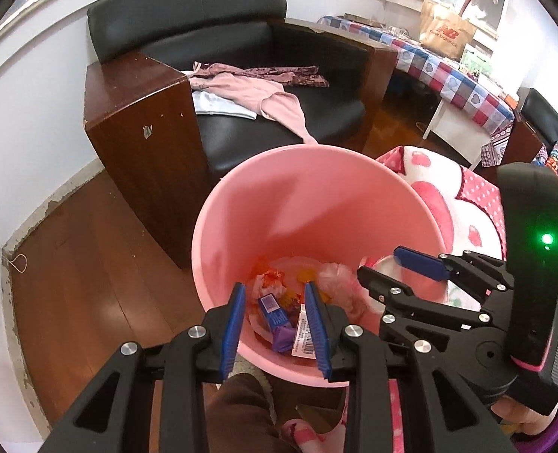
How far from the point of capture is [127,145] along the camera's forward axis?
0.969 ft

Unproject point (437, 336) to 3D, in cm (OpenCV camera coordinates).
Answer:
(7.7, 5.3, 8.4)

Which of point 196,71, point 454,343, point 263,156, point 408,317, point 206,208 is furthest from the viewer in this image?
point 196,71

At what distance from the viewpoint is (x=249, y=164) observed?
215 millimetres

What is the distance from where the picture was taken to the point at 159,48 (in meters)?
0.52

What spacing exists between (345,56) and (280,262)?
2.186ft

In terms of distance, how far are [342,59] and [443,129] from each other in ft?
2.96

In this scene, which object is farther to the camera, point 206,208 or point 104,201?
point 104,201

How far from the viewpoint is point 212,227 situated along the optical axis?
0.19 meters

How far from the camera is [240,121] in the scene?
0.51m

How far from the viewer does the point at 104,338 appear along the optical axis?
0.54 metres

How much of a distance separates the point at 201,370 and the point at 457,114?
1.49 m

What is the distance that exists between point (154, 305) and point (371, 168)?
695mm

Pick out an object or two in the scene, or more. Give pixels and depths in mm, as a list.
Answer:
- wood floor (90, 276): 635 mm
- purple packet (274, 314): 285 mm

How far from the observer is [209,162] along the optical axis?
0.46 meters

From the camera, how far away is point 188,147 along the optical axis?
384mm

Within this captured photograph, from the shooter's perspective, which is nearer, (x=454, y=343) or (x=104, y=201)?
(x=454, y=343)

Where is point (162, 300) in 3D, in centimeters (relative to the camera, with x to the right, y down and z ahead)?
(-36.2, 22.8, 62.9)
